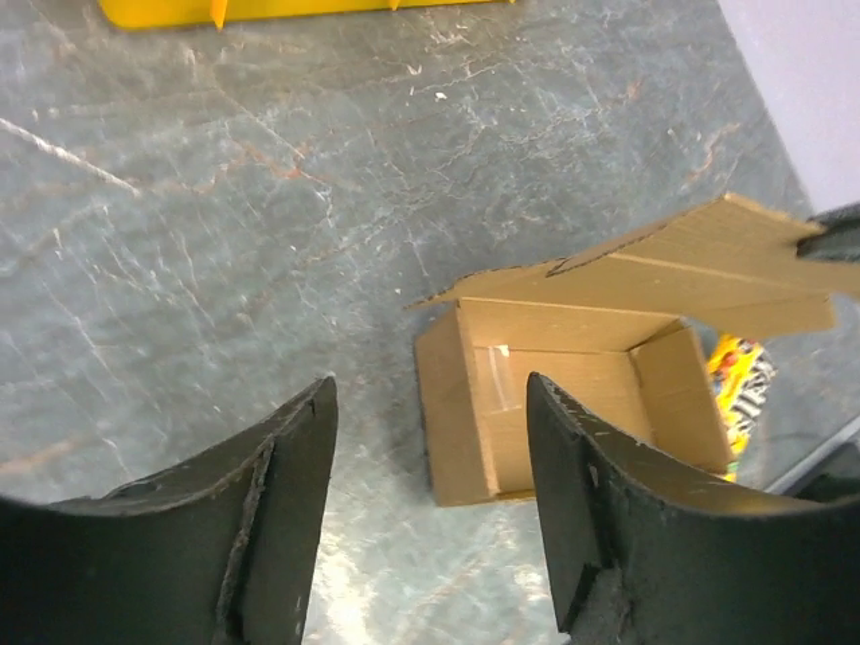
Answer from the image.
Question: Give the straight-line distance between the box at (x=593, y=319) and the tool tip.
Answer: My estimate: 182 mm.

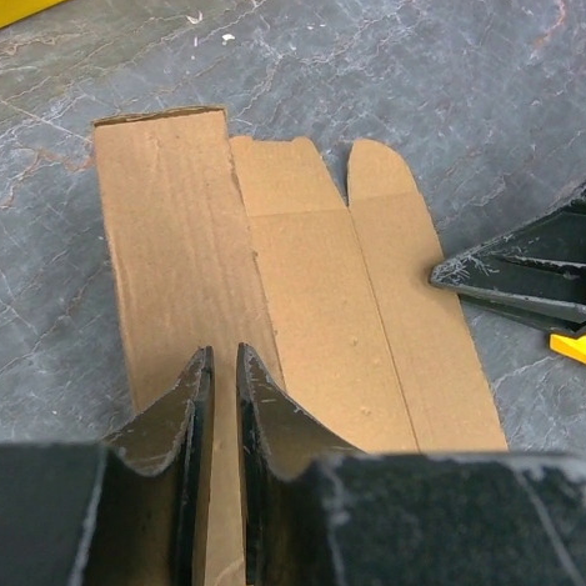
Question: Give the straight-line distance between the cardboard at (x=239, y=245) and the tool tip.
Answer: My estimate: 42 mm.

